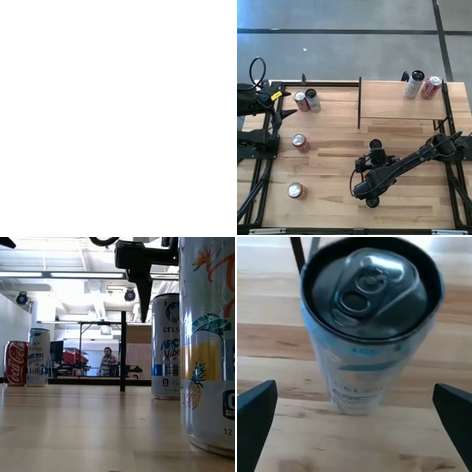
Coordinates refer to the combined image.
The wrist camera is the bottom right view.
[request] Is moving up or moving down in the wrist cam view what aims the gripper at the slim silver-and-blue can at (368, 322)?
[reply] Looks like up.
